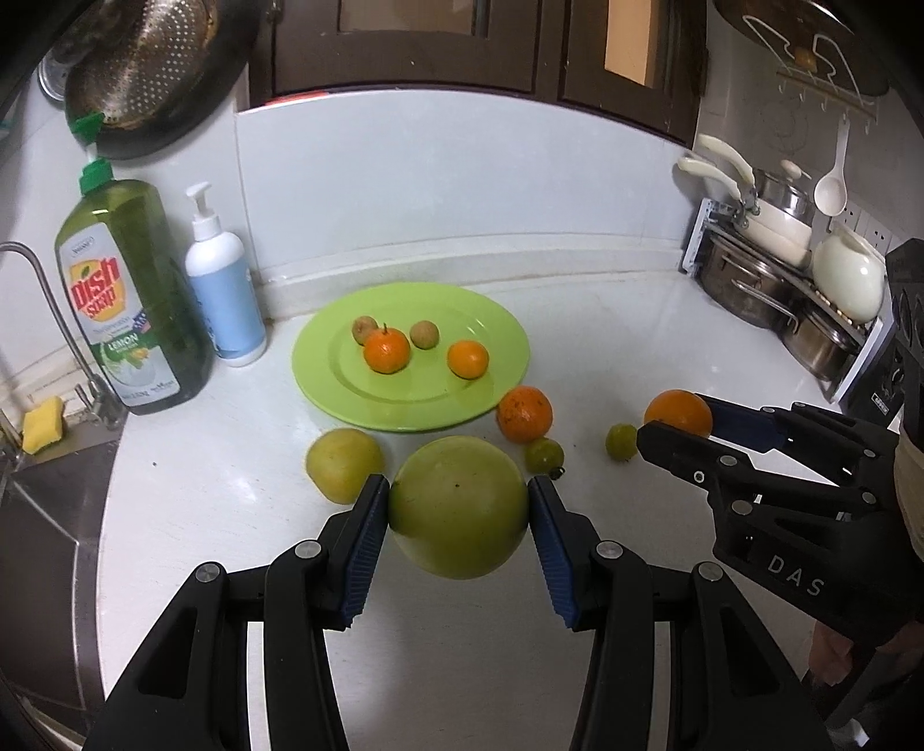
Operator: If the arm reached for the image centre instead of the green bottle at (168, 356), which way would it be off from the green bottle at (168, 356), left or right?
Robot: right
Operator: Is the list [the large round pale-green fruit at (457, 499), the green bottle at (168, 356)] already sorted by image x from smallest to largest, with x growing rightward?
Robot: no
Operator: Which of the large round pale-green fruit at (457, 499) or the green bottle at (168, 356) survives longer if the picture is cropped upward from its bottom?
Robot: the green bottle
